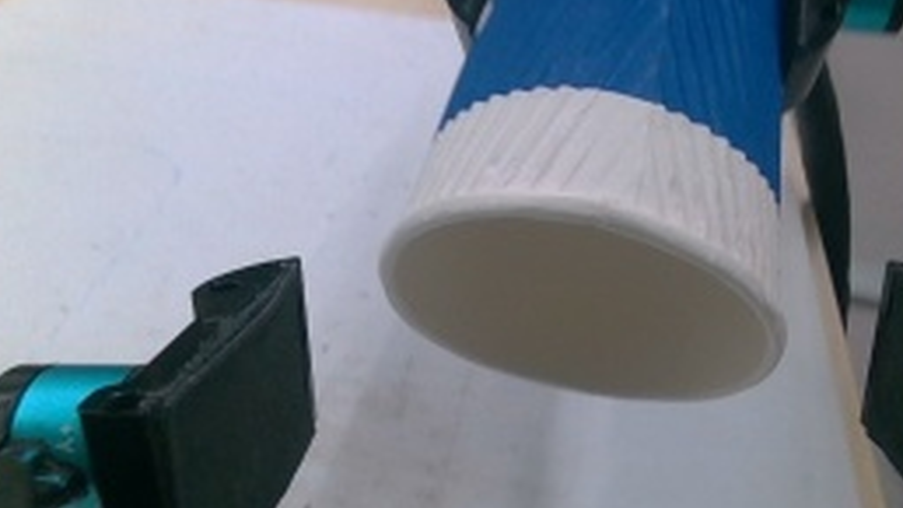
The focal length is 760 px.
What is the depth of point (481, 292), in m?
0.117
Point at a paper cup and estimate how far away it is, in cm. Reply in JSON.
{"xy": [579, 250], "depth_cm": 10.4}
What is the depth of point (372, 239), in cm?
34.2
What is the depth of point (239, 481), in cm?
8.2
